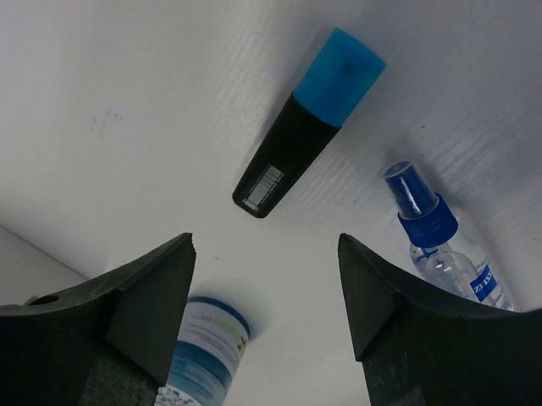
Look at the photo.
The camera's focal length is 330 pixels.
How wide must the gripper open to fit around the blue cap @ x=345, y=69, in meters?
~0.033 meters
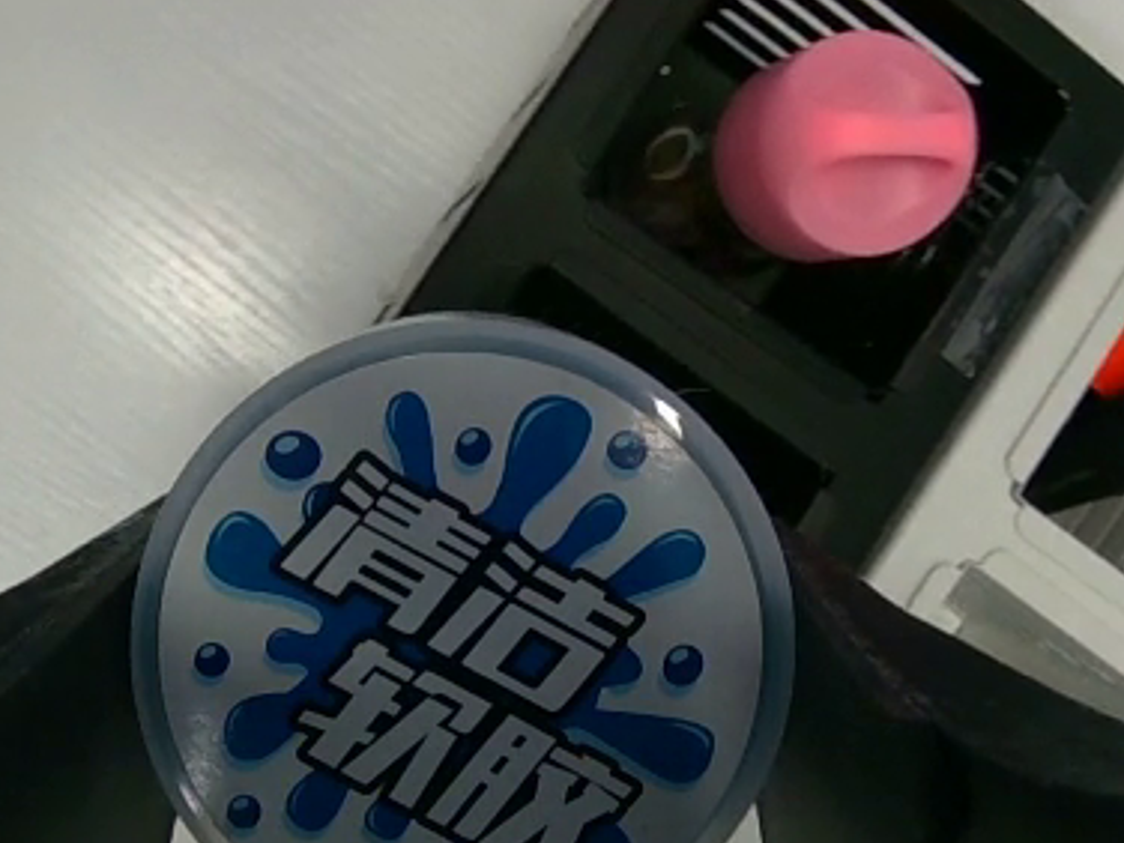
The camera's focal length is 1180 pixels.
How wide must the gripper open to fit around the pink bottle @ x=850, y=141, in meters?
~0.048 meters
